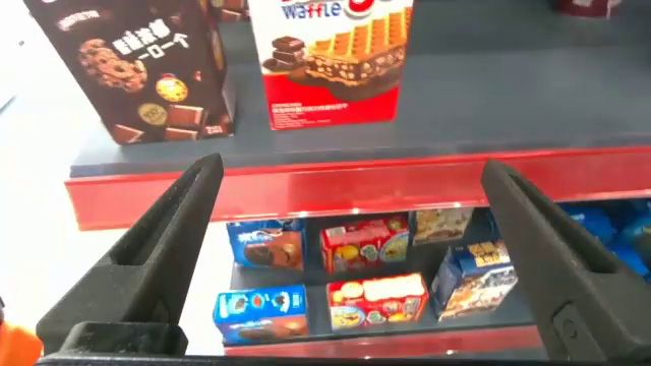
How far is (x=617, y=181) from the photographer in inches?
9.73

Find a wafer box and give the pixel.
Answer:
(336, 61)
